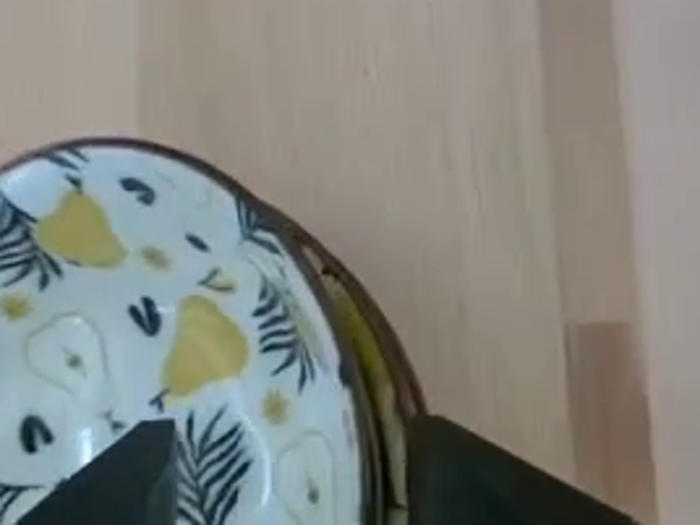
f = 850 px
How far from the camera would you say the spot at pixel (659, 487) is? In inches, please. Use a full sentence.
The camera is separated from the spot at pixel (659, 487) by 13.0 in.
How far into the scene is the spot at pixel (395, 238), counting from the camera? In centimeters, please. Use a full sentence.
Relative to the camera, the spot at pixel (395, 238) sits at a depth of 21.6 cm.
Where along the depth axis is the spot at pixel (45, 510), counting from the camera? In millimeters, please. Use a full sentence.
The camera sees the spot at pixel (45, 510) at a depth of 73 mm.
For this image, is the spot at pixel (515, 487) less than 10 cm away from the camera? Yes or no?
yes
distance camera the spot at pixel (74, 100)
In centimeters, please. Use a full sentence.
Looking through the camera, the spot at pixel (74, 100) is about 24.6 cm away.
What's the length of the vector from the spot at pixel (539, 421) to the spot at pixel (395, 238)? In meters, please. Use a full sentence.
The spot at pixel (539, 421) and the spot at pixel (395, 238) sit about 0.055 m from each other.
